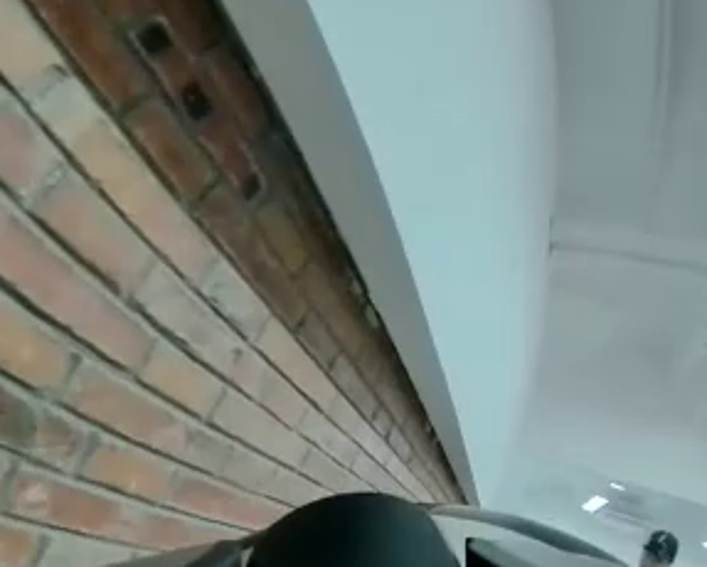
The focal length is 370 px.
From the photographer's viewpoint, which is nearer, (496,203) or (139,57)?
(139,57)

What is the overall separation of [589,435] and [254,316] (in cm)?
324.1

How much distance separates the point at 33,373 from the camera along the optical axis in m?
0.25

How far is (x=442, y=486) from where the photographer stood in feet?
4.87

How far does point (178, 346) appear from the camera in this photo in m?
0.38

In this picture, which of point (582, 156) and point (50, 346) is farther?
point (582, 156)

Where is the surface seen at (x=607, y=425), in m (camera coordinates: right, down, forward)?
(2.159, 1.101, 2.615)

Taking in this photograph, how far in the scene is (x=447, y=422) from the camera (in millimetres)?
978

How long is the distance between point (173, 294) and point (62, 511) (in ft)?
0.83

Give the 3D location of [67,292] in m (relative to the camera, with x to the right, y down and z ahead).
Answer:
(-0.249, -0.003, 0.282)

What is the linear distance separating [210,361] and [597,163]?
7.435 ft

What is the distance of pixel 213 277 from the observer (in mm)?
415

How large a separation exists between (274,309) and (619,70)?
1.95 metres

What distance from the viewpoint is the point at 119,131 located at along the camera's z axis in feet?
1.02

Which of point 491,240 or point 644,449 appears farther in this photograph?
point 644,449

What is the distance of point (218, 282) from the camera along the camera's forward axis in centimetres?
42.2

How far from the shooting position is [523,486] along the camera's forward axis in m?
3.13

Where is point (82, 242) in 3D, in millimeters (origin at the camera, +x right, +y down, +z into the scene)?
(-237, -45, 291)

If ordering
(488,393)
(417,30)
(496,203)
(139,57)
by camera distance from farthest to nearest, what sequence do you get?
(488,393) > (496,203) > (417,30) > (139,57)

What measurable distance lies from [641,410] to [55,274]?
3706mm

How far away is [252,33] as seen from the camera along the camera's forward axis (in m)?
0.35

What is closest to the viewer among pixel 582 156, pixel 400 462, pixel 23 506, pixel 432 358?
pixel 23 506

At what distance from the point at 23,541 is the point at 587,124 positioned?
7.959ft
